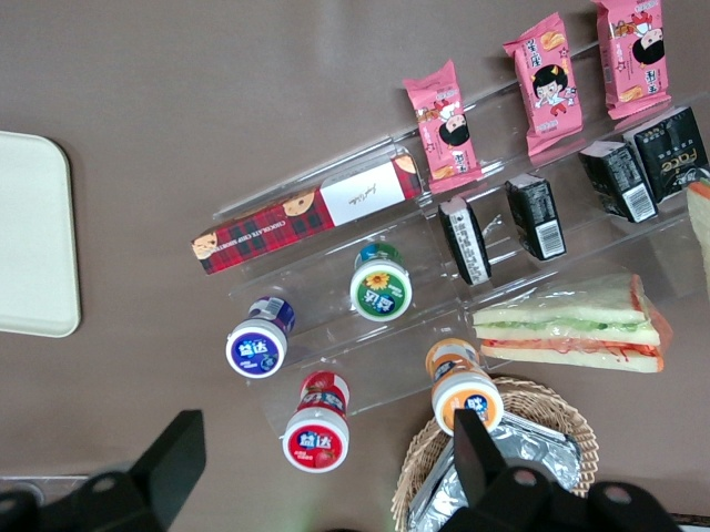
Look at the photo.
Input: Estimate the distance from the camera to the point at (594, 144).
Output: 0.400 metres
Input: What's farther from the viewpoint: the small round cups seen at (316, 435) or the point at (91, 467)?
Output: The point at (91, 467)
Input: quick q: the point at (550, 372) under 0.4 metres from the cam?
Output: Nope
Input: Find the depth of the point at (93, 227).
Output: 0.539 metres
